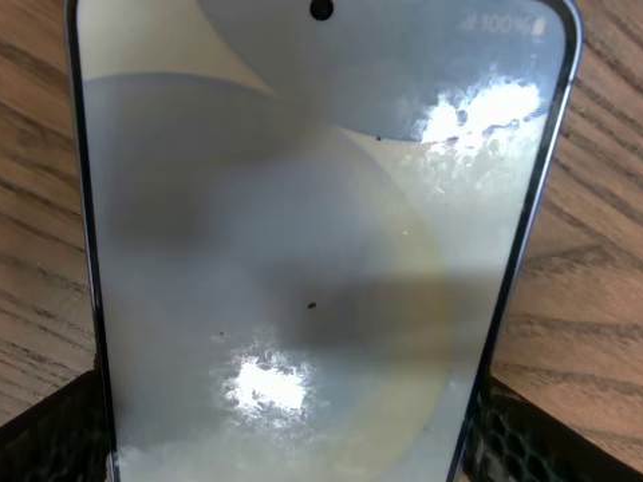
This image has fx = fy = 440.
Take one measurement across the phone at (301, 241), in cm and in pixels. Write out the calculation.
Actual size ≈ 7.7 cm
Endpoints: (87, 241), (524, 241)
Size in the image = 524 − 87 = 437 px
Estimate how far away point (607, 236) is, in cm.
8.3
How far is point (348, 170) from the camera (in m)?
0.070
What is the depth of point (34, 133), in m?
0.078
